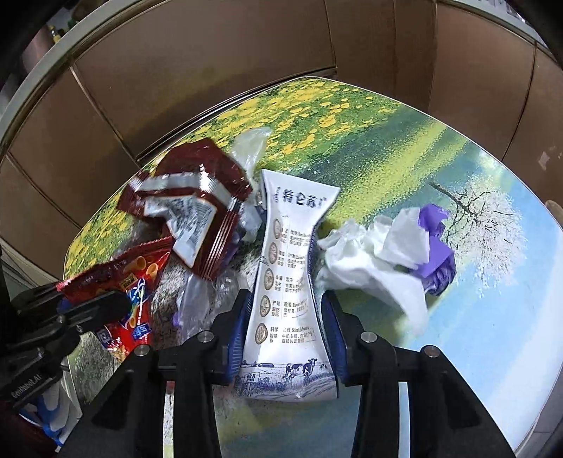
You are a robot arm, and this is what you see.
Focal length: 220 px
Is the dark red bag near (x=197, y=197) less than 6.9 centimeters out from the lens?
no
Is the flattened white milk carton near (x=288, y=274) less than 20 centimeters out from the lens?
yes
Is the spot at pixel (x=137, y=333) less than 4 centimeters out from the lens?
no
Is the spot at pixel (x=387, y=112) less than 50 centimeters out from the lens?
yes
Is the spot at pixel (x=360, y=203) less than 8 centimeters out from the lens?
no
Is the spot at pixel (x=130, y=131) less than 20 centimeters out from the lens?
no
